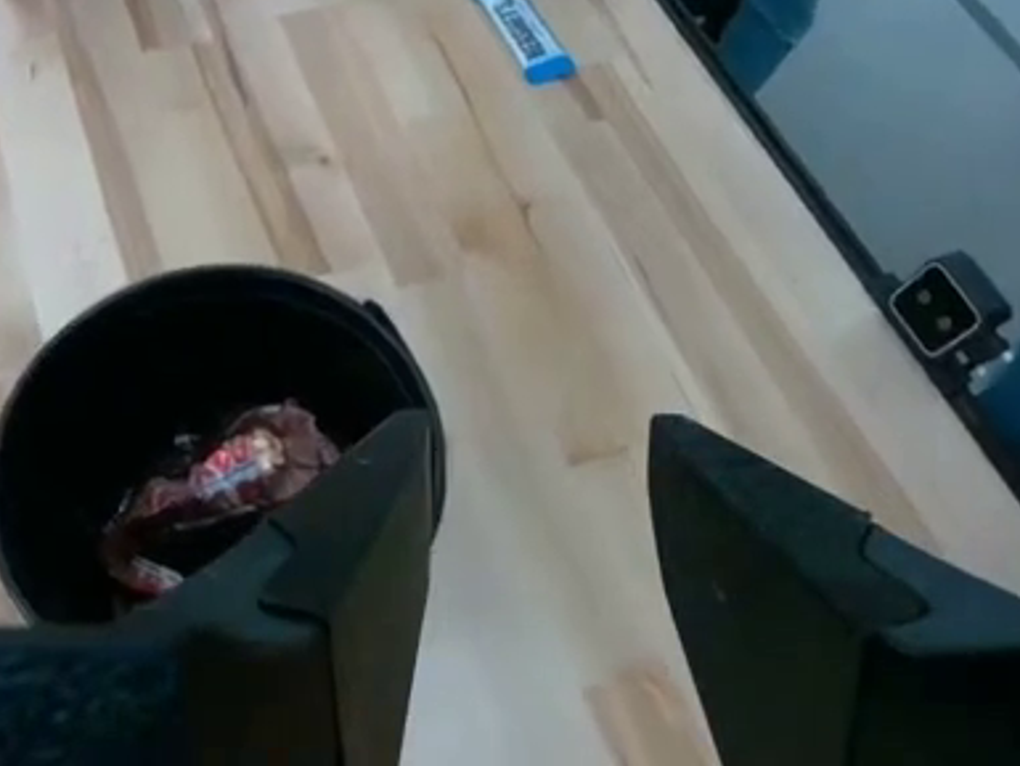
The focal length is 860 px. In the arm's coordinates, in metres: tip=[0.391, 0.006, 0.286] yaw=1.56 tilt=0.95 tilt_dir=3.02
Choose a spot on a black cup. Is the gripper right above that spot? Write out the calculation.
Black cup: at (226, 340)
Spot straight below the gripper: (390, 740)
Gap right in the image ≈ -0.077 m
Gap up in the image ≈ 0.133 m
Image right, in the arm's axes = (cos(yaw), sin(yaw)) = (cos(1.56), sin(1.56)) = (0.011, 1.000)
Image up, in the arm's axes = (-sin(yaw), cos(yaw)) = (-1.000, 0.011)
Move = gap right × image right + gap up × image up = -0.077 × (0.011, 1.000) + 0.133 × (-1.000, 0.011) = (-0.134, -0.076) m
Target = tip + move = (0.391, 0.006) + (-0.134, -0.076) = (0.257, -0.070) m
Length of the move = √((-0.134)² + (-0.076)²) = 0.154 m
Lined up (within 0.02 m)? 0.154 ≥ 0.02, so no
